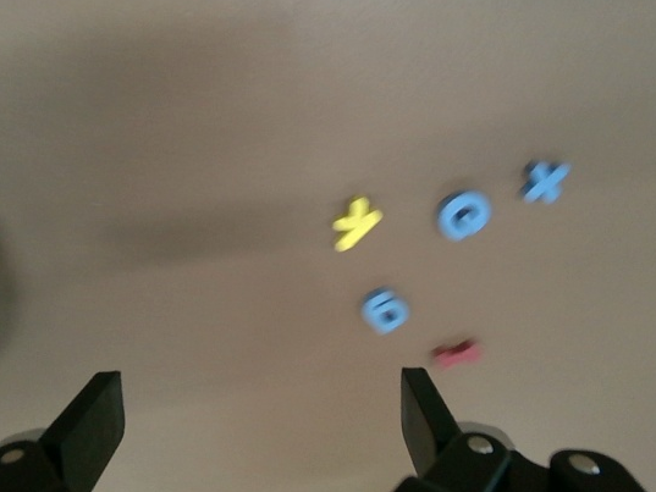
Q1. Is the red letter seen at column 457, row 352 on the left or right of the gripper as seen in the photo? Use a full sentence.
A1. In this image, the red letter seen at column 457, row 352 sits on the gripper's right.

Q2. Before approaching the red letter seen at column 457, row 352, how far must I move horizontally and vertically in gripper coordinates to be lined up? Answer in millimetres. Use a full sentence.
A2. Aligning the claw with the red letter seen at column 457, row 352 in gripper coordinates takes 138 mm right and 75 mm down.

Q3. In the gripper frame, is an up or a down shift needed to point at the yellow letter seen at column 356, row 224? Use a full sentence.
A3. In the gripper's own frame, the vertical direction toward the yellow letter seen at column 356, row 224 is up.

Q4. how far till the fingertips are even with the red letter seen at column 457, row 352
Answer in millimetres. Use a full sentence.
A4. For the fingertips to be even with the red letter seen at column 457, row 352, the arm must advance 189 mm.

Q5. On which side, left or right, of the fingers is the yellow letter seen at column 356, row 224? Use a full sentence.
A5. The side of the gripper that the yellow letter seen at column 356, row 224 is on is the right.

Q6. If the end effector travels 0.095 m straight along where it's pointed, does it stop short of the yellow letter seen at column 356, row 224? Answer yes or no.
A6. Yes.

